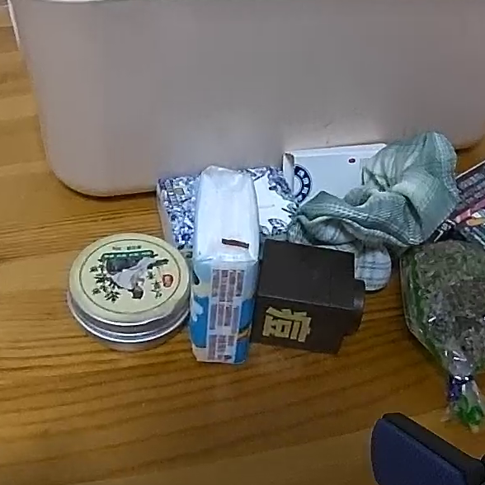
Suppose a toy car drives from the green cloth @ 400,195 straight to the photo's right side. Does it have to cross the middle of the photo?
No.
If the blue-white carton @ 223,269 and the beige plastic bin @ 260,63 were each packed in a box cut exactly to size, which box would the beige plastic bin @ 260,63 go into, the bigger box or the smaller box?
The bigger box.
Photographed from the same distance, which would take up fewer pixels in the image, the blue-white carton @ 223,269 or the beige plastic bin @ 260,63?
The blue-white carton.
